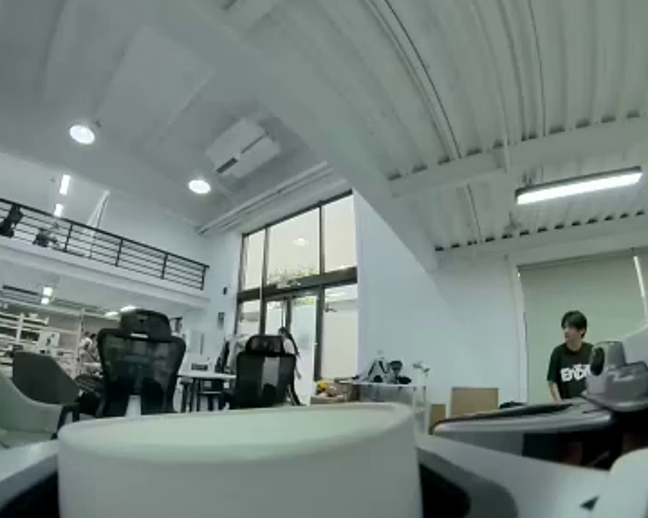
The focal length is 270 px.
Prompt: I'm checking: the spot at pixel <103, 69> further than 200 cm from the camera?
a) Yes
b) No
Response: a)

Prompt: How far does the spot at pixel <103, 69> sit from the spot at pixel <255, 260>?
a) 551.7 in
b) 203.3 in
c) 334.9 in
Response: b)

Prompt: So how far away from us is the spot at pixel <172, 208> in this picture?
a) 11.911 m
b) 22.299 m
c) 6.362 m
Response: c)

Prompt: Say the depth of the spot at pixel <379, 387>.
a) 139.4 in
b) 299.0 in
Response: a)

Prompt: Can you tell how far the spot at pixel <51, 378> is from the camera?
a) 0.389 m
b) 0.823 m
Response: b)

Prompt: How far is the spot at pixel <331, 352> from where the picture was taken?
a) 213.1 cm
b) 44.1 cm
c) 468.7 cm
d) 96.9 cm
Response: c)

